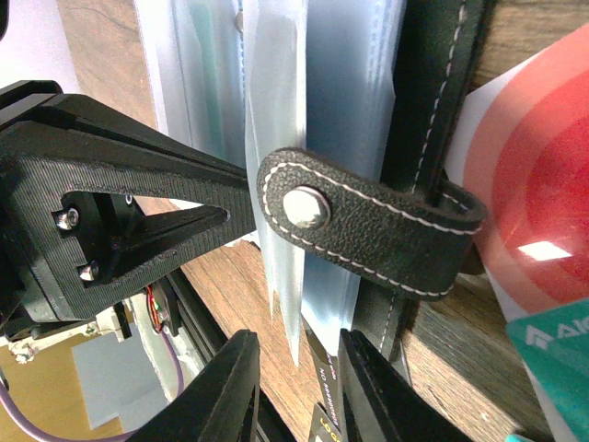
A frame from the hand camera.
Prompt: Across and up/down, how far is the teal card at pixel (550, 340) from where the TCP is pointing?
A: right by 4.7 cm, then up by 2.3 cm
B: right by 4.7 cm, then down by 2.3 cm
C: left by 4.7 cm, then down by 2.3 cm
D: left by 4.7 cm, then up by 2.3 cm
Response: A

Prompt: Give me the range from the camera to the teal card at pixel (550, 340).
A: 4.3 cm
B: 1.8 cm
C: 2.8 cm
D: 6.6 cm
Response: D

